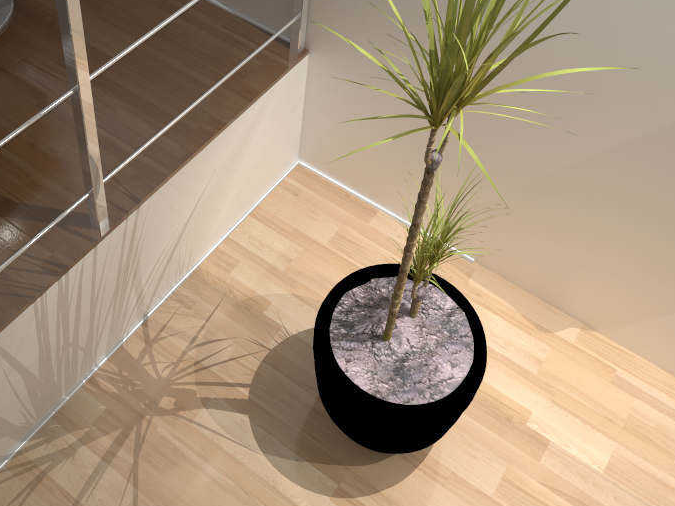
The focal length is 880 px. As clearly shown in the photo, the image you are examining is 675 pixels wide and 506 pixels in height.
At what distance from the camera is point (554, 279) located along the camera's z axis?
240cm

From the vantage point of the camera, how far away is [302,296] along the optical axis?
241 centimetres

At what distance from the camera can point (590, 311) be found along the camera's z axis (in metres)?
2.40

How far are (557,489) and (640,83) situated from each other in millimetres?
959

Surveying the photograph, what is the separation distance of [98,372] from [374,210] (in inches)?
35.5

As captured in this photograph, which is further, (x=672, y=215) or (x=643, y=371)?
(x=643, y=371)

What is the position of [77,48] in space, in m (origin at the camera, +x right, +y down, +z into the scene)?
(-0.46, -0.36, 1.49)

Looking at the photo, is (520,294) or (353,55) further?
(520,294)

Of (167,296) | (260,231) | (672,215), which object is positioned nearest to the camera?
(672,215)

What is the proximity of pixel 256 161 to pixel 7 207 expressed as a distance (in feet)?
2.38

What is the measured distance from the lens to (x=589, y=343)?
2.42 meters

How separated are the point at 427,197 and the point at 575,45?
558 mm

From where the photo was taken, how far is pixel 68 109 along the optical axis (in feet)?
6.92

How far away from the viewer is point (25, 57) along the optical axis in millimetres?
2201

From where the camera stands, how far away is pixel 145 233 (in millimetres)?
2070

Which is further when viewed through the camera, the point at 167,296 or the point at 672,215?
the point at 167,296

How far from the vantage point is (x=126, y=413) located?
2.16 metres

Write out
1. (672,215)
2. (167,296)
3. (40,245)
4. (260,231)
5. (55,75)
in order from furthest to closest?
1. (260,231)
2. (167,296)
3. (55,75)
4. (672,215)
5. (40,245)

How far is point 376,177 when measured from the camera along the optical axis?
2531mm

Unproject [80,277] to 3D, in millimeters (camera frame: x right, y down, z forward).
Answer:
(-558, 53, 1917)

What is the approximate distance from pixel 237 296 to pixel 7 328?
2.39 ft

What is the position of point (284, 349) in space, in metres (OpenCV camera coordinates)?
(-0.14, 0.24, 2.31)

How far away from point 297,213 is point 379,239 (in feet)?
0.81
